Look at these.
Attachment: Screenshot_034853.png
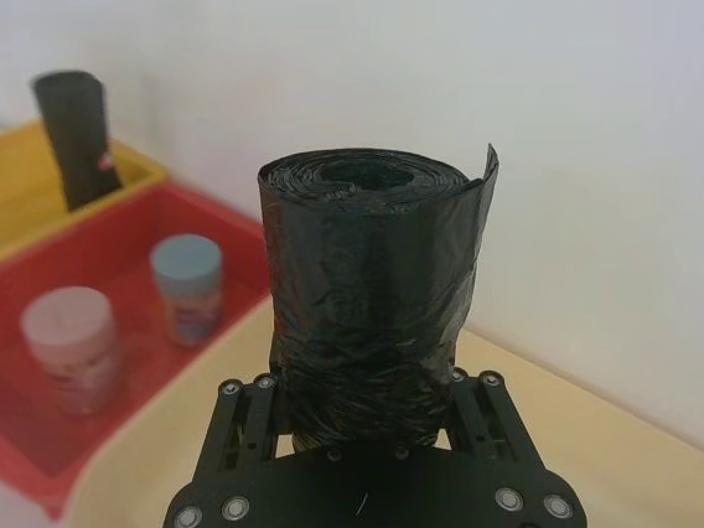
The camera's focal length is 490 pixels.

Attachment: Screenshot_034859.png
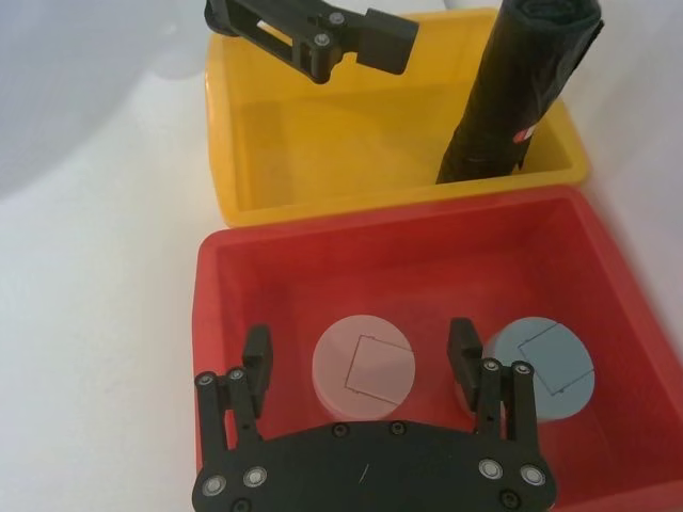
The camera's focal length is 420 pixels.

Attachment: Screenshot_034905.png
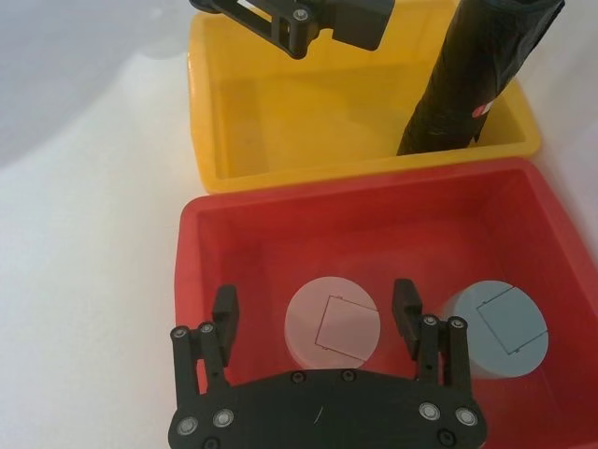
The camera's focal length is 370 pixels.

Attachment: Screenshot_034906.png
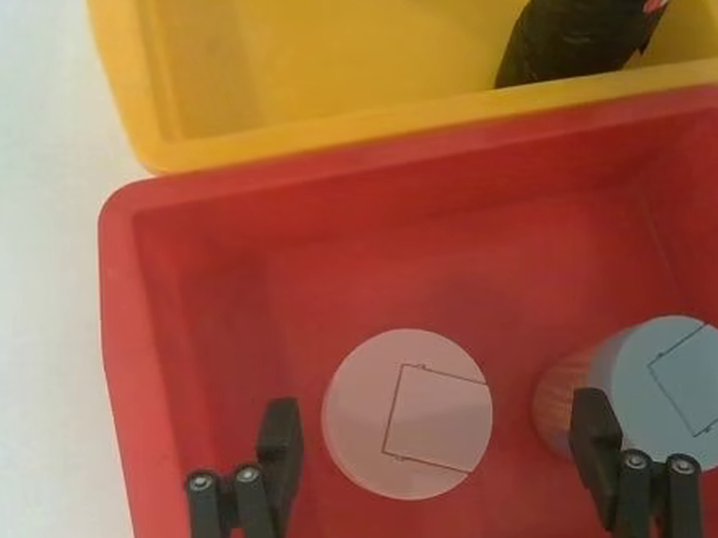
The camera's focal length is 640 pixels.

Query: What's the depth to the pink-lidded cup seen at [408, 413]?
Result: It's 18.2 cm away.
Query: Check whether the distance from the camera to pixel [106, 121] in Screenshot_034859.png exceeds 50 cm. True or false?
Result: false
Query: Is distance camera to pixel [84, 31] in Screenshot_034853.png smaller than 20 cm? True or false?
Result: false
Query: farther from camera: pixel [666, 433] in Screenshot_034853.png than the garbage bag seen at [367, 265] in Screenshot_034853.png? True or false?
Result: true
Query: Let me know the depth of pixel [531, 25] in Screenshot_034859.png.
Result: About 19.3 cm.
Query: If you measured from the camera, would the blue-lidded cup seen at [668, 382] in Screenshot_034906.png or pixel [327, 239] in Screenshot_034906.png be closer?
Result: The blue-lidded cup seen at [668, 382] in Screenshot_034906.png.
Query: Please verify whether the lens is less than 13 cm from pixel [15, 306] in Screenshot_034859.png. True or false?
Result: false
